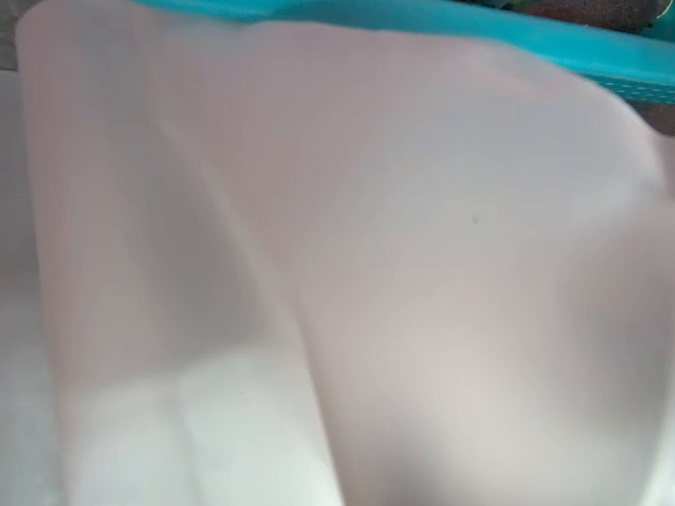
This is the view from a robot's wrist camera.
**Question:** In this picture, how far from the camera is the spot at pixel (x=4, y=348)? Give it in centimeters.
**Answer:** Approximately 18.9 cm.

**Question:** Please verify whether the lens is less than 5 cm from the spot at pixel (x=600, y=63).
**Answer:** Nope.

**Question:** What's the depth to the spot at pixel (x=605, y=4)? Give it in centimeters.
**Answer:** Approximately 18.5 cm.

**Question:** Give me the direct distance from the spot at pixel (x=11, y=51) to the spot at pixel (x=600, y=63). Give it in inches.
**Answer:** Approximately 9.3 in.

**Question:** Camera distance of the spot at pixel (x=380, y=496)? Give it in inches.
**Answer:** Approximately 2.9 in.

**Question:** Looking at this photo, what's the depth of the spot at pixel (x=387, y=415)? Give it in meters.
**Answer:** Approximately 0.120 m.

